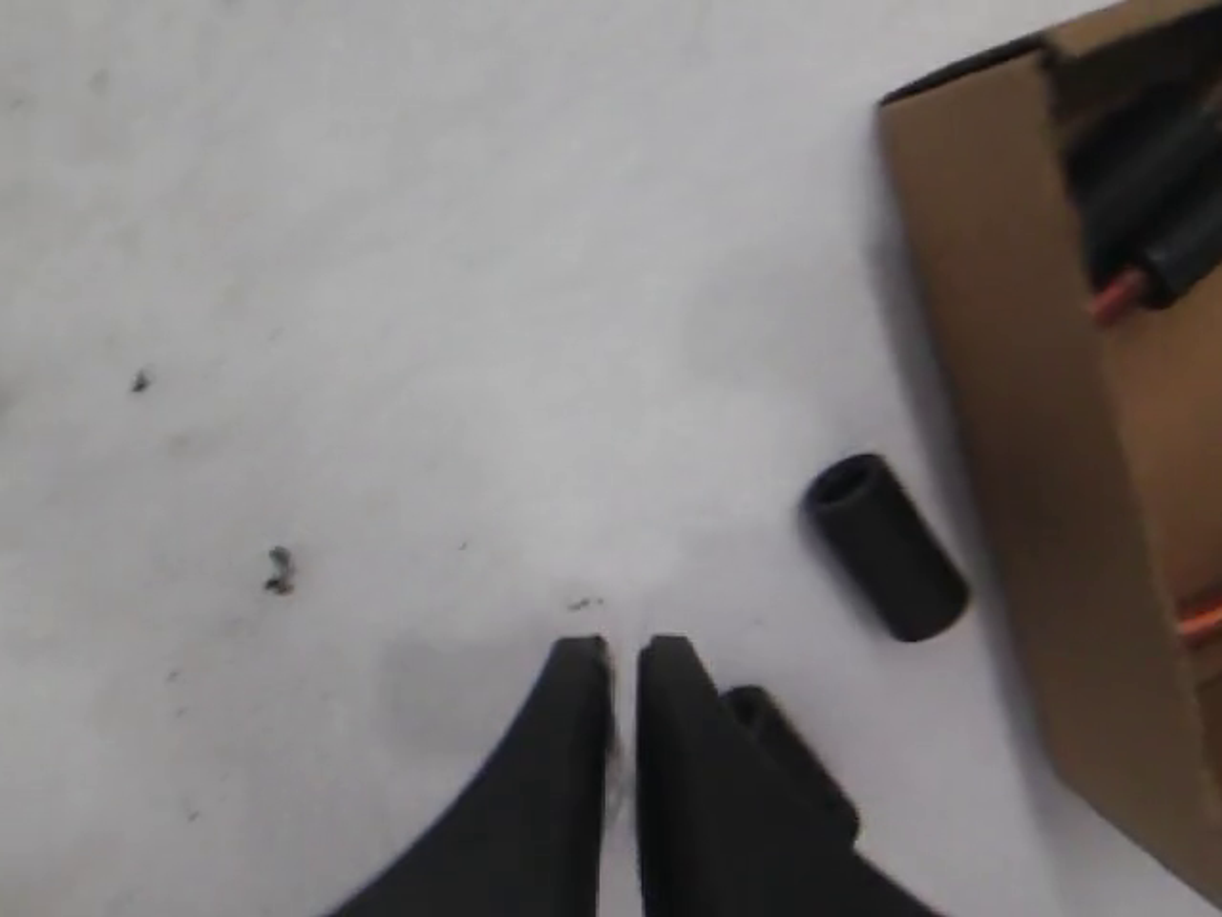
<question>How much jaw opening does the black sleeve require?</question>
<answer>19 millimetres, roughly.</answer>
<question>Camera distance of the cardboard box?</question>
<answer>Its depth is about 175 millimetres.</answer>
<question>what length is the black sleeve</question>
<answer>Probably 39 millimetres.</answer>
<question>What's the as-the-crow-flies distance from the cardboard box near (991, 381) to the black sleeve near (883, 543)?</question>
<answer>About 36 millimetres, straight-line.</answer>
